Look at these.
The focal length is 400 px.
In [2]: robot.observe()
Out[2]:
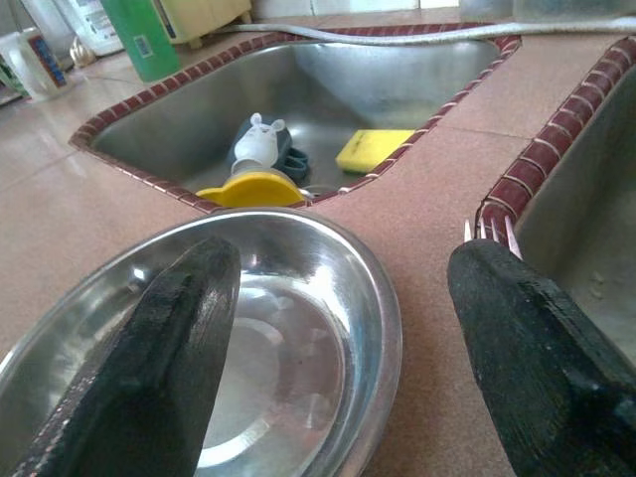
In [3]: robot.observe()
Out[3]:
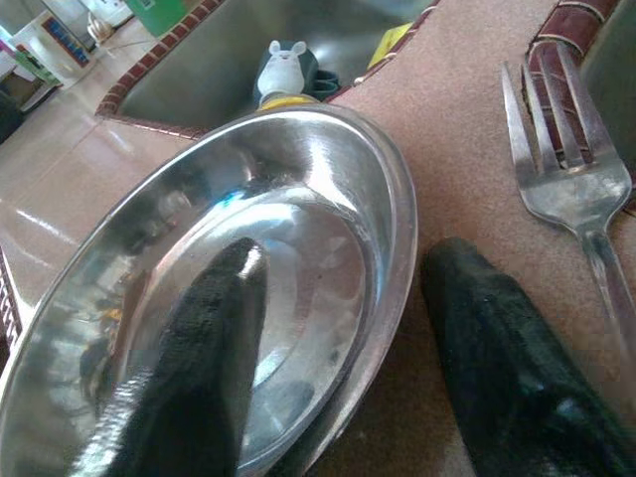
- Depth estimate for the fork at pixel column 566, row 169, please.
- 104 mm.
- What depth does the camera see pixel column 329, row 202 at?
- 149 mm.
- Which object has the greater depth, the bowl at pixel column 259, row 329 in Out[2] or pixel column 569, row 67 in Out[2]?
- Pixel column 569, row 67 in Out[2].
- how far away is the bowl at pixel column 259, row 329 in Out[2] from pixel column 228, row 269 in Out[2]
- 83 mm.
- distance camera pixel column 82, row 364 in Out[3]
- 163 mm.
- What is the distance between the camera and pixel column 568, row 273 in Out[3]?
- 89 mm.
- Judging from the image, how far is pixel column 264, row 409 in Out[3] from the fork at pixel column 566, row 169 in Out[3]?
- 108 mm.
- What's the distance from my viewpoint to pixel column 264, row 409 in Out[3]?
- 119 mm.
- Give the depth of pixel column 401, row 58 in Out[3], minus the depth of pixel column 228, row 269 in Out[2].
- 91 mm.
